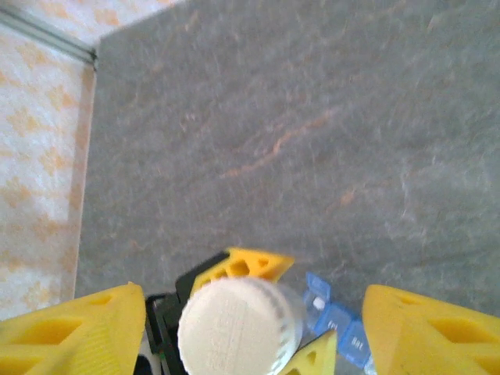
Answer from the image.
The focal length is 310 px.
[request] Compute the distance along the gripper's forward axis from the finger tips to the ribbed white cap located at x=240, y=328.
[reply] 7 millimeters
